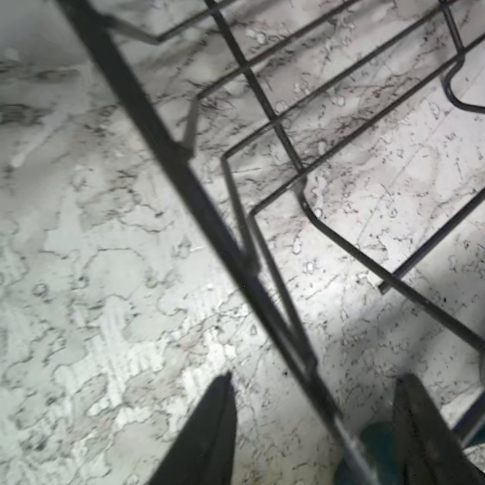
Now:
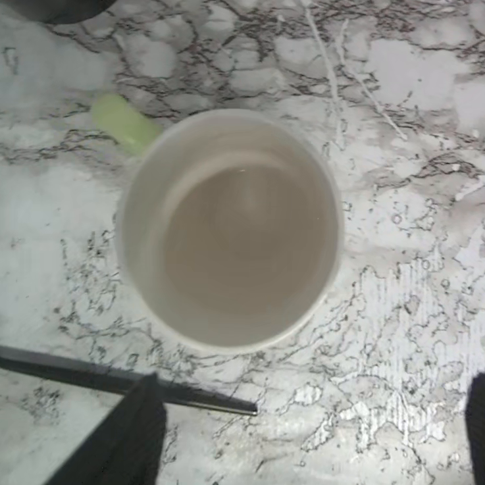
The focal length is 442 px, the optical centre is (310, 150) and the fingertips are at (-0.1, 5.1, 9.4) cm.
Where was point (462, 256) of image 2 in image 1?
[55, 241]
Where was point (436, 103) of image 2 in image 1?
out of view
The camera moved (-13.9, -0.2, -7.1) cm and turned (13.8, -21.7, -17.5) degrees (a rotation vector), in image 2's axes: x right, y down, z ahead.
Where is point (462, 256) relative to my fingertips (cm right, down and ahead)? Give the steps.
In image 1: (55, 241)
Lens distortion: small
With the camera's turn undone = (55, 241) rotated by (-13.8, 21.7, 17.5) degrees = (207, 285)
Shift in x = 207 - 462 = -255 px
Pixels from centre = 207 - 310 = -103 px
Depth = (focal length * move right - pixels from centre * move ahead) / shift = (442 * (-13.9) - (-103) * (-7.1)) / (-255) = (-6143.8 - 731.3) / (-255) = -6875.1 / (-255) = 27.0 cm
Right of the camera ~ 9.2 cm
Down from the camera ~ 6.0 cm
From the fingertips = (right, down, depth) - fingertips = (9.2, 6.0, 27.0) - (-0.1, 5.1, 9.4) = (9.3, 0.9, 17.6) cm
Is that point where the fingertips would close? no
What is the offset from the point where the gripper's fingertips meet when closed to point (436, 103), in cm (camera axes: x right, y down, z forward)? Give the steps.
In image 1: out of view, so can't triangulate
Depth by eye ~ 27.7 cm
Right of the camera = (x - centre x) * depth / focal length = (436 - 310) * 27.7 / 442 = 7.9 cm
Down from the camera = (y - centre y) * depth / focal length = (103 - 150) * 27.7 / 442 = -2.9 cm
From the fingertips = (right, down, depth) - fingertips = (7.9, -2.9, 27.7) - (-0.1, 5.1, 9.4) = (8.0, -8.0, 18.3) cm
Is that point where the fingertips would close? no
